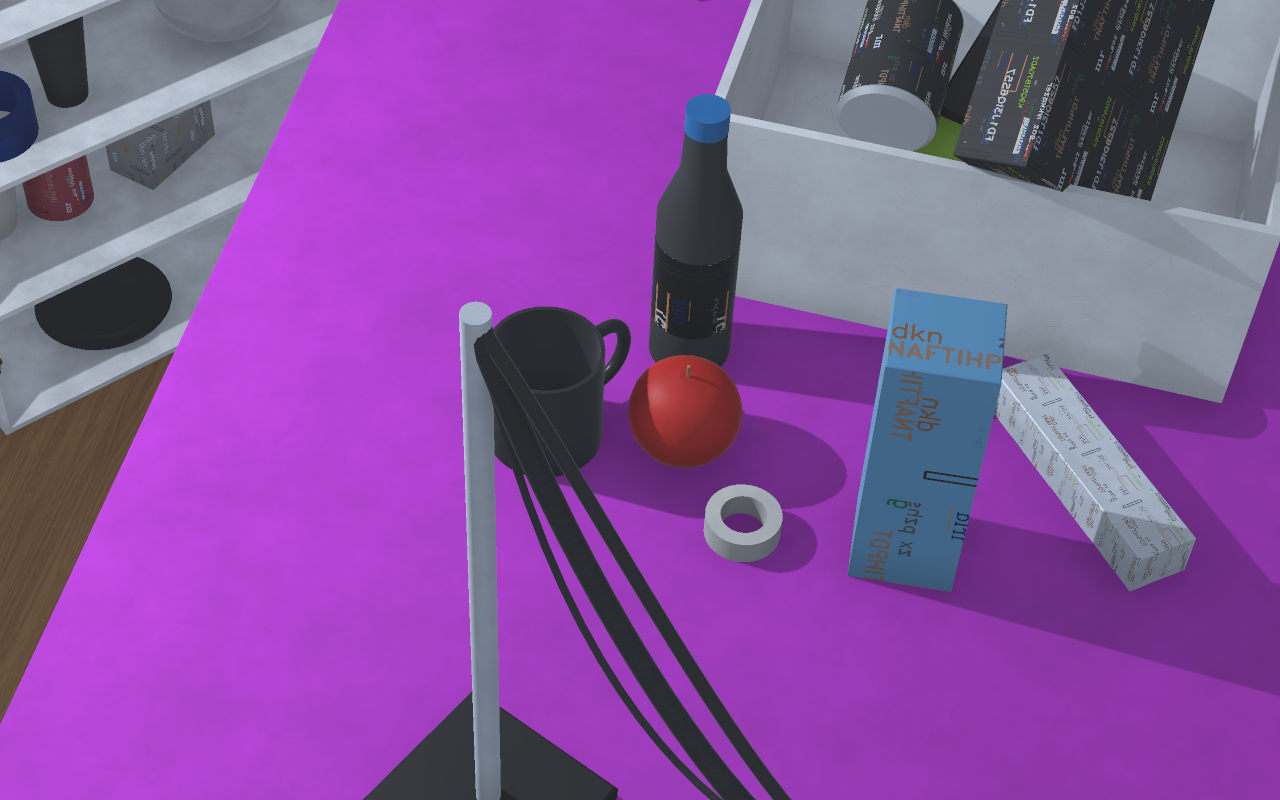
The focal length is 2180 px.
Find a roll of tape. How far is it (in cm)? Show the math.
Location: (739, 541)
Edge pixels: (705, 519), (780, 527)
Size in the image = √((780 - 705)² + (527 - 519)²) = 75 px
Actual size ≈ 5.1 cm
Depth = focal length × actual size / size in the image = 2180 × 5.1 / 75 = 148.2 cm
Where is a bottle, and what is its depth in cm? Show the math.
Location: (697, 242)
Edge pixels: (656, 225), (740, 232)
Size in the image = √((740 - 656)² + (232 - 225)²) = 84 px
Actual size ≈ 5.8 cm
Depth = focal length × actual size / size in the image = 2180 × 5.8 / 84 = 150.5 cm
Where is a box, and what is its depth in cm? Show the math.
Location: (1092, 473)
Edge pixels: (1058, 496), (1122, 447)
Size in the image = √((1122 - 1058)² + (496 - 447)²) = 81 px
Actual size ≈ 5.6 cm
Depth = focal length × actual size / size in the image = 2180 × 5.6 / 81 = 150.7 cm
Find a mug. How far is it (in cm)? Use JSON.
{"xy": [560, 363], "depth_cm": 155.1}
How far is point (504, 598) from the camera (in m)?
1.455
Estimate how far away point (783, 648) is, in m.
1.436
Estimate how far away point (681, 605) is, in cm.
145.7
